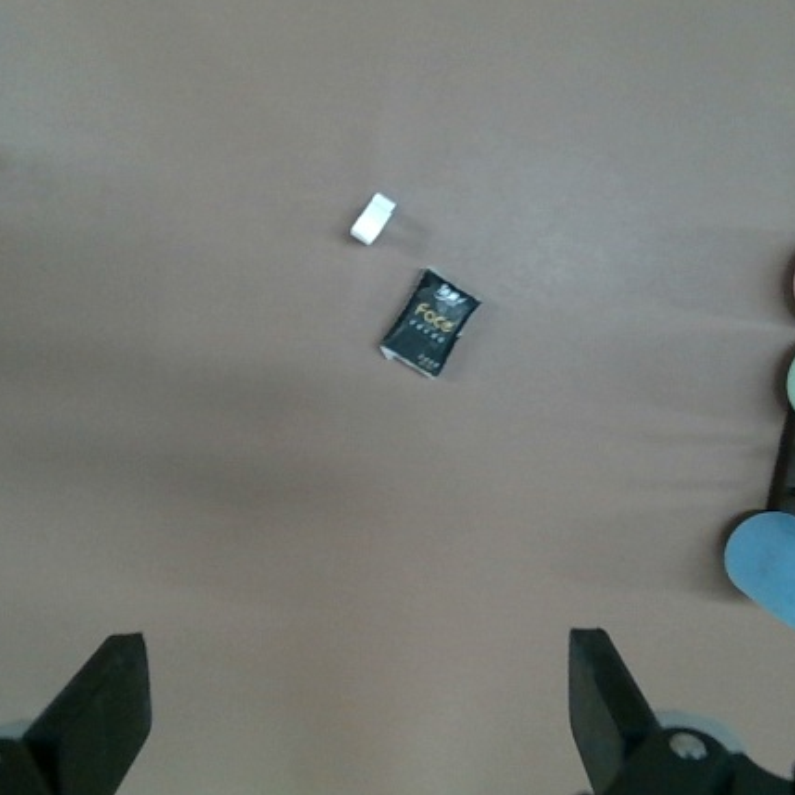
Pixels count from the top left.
Input: The black printed packet @ (432, 319) on the left side of the tool? Answer yes or no.
Output: No.
